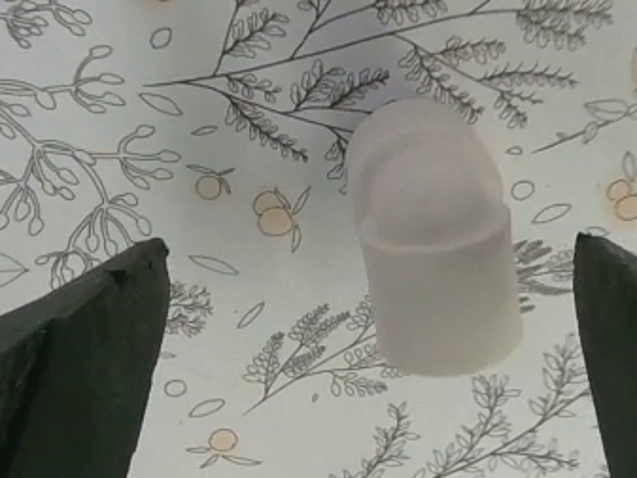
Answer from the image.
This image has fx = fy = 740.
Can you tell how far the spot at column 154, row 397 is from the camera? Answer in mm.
229 millimetres
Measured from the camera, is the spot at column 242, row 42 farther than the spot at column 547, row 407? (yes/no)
No
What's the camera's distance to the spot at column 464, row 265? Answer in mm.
150 millimetres
